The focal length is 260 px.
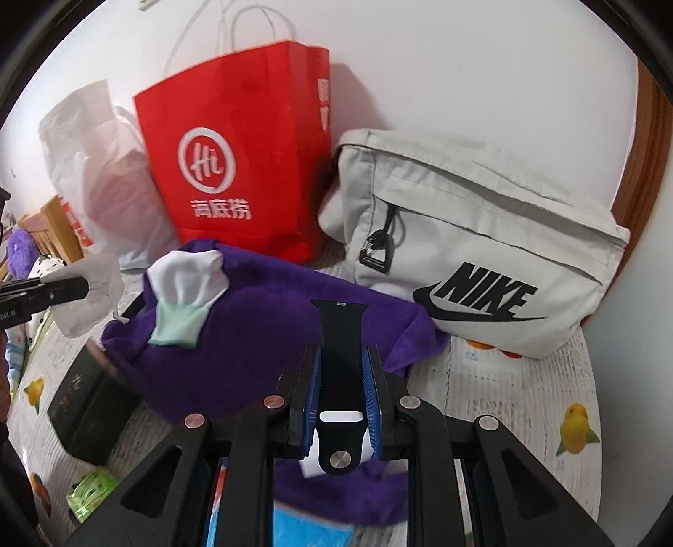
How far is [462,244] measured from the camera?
0.648ft

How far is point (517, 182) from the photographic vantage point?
0.175 meters

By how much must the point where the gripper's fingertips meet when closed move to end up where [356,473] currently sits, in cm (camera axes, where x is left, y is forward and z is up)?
(-0.9, 1.9, -9.6)

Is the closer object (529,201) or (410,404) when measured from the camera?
(410,404)

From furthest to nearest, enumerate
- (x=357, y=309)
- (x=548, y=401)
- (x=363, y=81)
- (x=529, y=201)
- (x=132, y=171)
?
(x=132, y=171)
(x=363, y=81)
(x=548, y=401)
(x=529, y=201)
(x=357, y=309)

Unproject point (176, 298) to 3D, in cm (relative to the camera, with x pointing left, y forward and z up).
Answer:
(20.1, 26.9, -1.6)

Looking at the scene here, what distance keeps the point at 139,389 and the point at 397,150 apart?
1.039 ft

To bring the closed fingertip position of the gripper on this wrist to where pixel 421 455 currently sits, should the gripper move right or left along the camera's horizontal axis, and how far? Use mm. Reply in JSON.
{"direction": "right", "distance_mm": 19}

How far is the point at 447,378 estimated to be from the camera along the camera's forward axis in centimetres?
23.0

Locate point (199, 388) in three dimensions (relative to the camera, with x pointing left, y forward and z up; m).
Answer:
(0.142, 0.214, -0.102)

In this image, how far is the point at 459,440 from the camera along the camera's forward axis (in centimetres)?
6.3

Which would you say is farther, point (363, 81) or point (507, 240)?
point (363, 81)

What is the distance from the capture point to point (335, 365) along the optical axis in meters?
0.116

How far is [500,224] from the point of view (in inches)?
7.32

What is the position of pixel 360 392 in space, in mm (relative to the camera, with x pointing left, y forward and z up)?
(-8, 107, -47)

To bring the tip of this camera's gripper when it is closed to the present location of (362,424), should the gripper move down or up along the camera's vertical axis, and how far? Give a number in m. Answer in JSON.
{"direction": "down", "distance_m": 0.021}

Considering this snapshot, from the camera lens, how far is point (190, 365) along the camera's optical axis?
0.758 ft

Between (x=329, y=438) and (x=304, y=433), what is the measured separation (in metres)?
0.033

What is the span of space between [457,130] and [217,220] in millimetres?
331

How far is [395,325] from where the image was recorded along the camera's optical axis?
0.251m

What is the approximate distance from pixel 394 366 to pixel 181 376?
21.4cm

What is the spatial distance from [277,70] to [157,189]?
0.292 m

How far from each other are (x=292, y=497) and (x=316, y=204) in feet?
0.955

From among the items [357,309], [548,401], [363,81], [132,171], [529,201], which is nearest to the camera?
[357,309]

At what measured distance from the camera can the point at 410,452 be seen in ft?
0.205

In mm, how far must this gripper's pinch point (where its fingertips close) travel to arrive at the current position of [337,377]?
19

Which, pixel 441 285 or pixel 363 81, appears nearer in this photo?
pixel 441 285
